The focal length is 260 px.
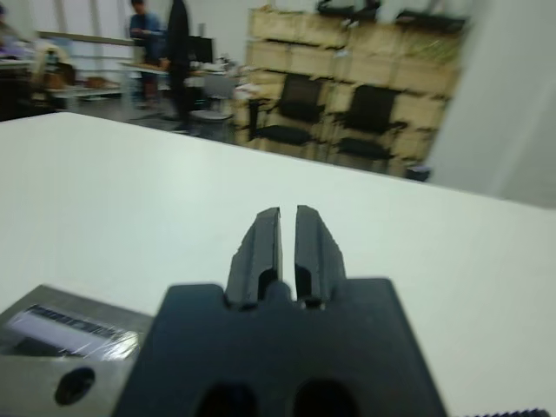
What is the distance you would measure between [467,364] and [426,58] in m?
2.673

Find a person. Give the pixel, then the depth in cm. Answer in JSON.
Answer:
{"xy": [143, 27], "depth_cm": 307.9}

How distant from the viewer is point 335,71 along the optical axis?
7.899 ft

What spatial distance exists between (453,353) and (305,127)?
2520 mm

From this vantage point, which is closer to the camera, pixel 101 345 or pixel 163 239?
pixel 101 345

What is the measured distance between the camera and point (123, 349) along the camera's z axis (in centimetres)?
16.2

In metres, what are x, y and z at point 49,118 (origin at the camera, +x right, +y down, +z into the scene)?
(-0.631, -0.278, 0.671)

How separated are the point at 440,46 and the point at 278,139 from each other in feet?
5.057

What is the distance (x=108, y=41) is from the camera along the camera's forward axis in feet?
12.307

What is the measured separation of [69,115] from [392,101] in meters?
2.283

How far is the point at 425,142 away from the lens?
2.428m

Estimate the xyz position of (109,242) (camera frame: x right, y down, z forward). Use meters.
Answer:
(-0.194, 0.022, 0.281)

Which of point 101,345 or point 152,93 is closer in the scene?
point 101,345

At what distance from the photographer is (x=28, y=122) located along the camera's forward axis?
24.66 inches

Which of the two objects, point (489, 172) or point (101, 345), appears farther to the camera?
point (489, 172)

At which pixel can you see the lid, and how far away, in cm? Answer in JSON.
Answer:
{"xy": [69, 330], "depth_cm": 16.7}

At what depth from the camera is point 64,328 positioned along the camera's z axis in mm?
168

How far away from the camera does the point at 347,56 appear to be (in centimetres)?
233.2

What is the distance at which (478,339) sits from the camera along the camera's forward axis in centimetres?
23.7
